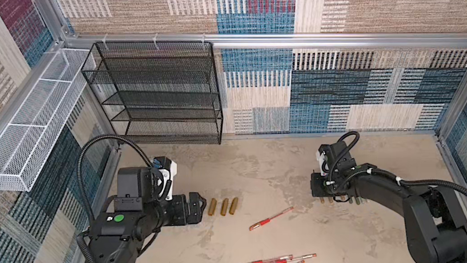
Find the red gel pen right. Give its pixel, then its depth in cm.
(280, 260), 93.5 cm
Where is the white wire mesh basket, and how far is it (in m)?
(12, 161), 0.713 m
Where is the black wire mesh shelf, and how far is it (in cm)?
(171, 90), 111.4 cm
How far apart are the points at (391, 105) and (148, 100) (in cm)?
82.7
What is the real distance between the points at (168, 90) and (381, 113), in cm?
73.6
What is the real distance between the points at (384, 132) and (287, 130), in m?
0.360
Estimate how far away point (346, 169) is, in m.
0.797
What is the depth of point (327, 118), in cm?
122.0
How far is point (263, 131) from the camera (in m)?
1.252
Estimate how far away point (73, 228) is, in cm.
100.3
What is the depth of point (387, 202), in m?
0.679
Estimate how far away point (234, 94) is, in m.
1.138
